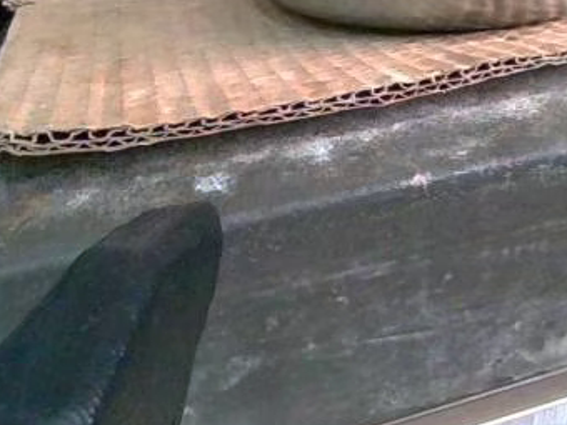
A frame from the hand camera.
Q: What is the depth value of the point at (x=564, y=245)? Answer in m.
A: 0.165 m
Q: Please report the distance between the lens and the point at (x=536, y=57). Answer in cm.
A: 16.7 cm
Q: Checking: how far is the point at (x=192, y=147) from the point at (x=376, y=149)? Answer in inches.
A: 1.8 in
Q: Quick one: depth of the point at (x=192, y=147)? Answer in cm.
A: 16.7 cm
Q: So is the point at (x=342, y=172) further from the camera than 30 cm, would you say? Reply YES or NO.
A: NO
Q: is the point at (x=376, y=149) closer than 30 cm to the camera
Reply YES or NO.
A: YES
